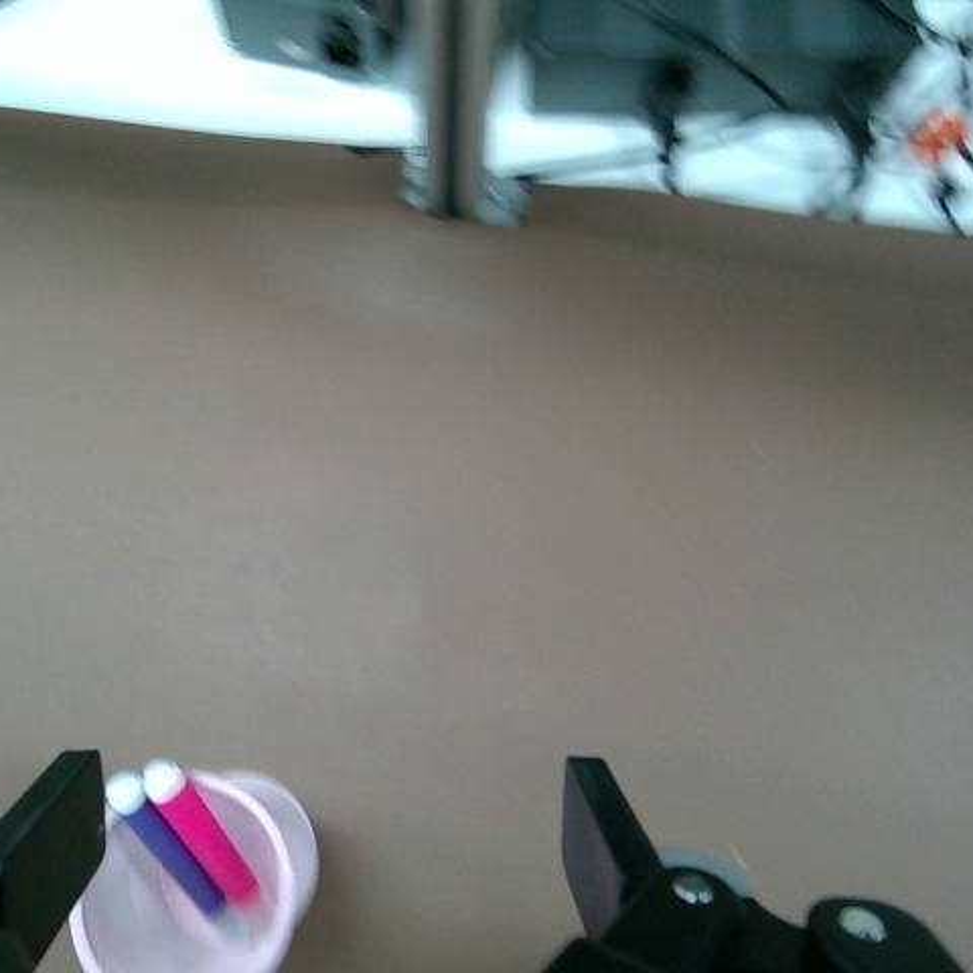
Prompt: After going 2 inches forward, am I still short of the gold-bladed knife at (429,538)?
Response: I don't see a gold-bladed knife.

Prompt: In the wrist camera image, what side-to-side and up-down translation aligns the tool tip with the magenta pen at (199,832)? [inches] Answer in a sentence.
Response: Move 2.5 inches left and 3.6 inches down to align with the magenta pen at (199,832).

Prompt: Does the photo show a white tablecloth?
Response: no

